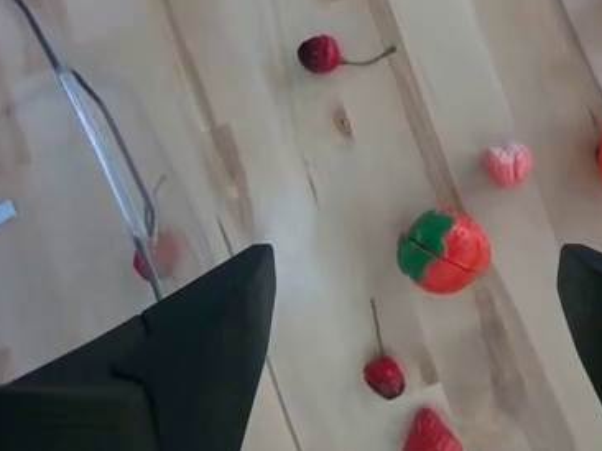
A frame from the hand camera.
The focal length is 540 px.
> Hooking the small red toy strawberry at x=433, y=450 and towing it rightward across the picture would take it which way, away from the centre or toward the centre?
away from the centre
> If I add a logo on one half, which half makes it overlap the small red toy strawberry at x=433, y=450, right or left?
right
